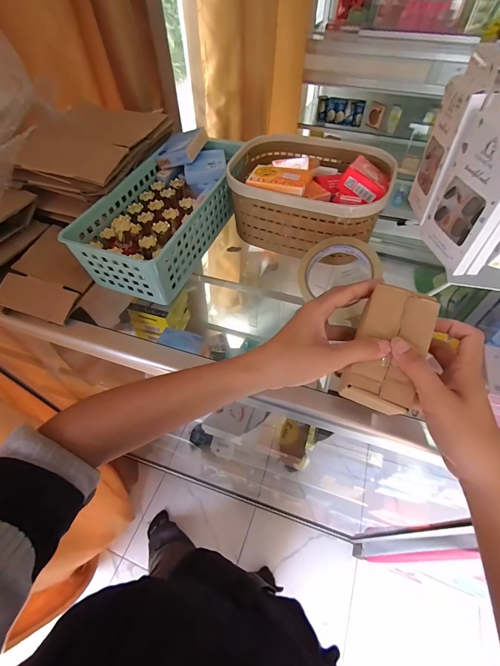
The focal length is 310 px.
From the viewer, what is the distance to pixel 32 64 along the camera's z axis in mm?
537

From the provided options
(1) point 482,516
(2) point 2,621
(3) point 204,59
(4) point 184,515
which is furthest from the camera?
(4) point 184,515

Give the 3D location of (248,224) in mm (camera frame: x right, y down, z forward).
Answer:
(-2, -154, 439)

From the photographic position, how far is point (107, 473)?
1.149 metres

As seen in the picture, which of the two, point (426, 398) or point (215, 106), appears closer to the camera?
point (426, 398)

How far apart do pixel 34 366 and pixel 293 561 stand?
1035 millimetres

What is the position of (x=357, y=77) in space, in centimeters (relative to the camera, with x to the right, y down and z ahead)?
(46.1, -109.3, 131.9)

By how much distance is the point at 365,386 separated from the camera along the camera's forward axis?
0.830 feet

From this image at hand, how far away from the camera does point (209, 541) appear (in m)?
1.140

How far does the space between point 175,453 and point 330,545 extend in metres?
0.667

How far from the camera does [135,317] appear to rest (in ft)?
1.977

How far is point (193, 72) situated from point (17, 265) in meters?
0.803

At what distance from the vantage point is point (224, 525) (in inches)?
45.62

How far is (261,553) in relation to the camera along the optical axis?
1.097 metres

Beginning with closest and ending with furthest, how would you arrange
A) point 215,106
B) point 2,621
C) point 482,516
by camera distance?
point 2,621, point 482,516, point 215,106

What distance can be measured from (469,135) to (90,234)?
42.2 cm

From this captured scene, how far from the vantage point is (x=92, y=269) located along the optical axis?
39.5 centimetres

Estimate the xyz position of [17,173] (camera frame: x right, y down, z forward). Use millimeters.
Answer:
(-308, -212, 409)

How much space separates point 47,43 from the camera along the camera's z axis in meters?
0.535

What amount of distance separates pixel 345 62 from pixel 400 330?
59.23 inches

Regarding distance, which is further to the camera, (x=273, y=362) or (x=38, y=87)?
(x=38, y=87)

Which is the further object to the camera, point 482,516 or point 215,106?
point 215,106

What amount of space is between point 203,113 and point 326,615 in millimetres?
1648
